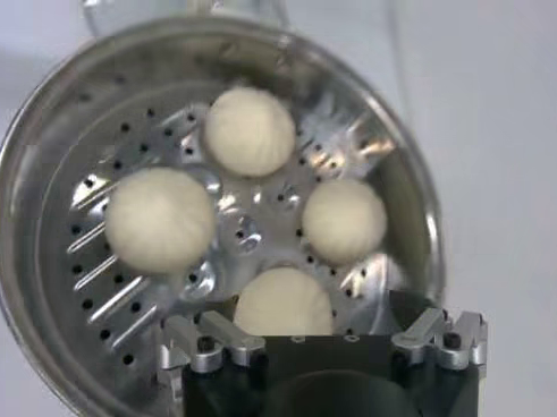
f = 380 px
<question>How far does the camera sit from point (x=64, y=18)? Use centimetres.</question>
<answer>~48.9 centimetres</answer>
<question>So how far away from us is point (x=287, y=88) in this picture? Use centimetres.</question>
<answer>~33.8 centimetres</answer>
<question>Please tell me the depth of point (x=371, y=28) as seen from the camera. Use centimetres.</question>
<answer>~67.9 centimetres</answer>
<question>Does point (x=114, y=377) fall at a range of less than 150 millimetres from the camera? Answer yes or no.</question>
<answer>no</answer>
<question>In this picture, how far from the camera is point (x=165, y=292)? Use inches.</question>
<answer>~10.8 inches</answer>
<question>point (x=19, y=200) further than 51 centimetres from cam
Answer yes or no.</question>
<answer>no</answer>
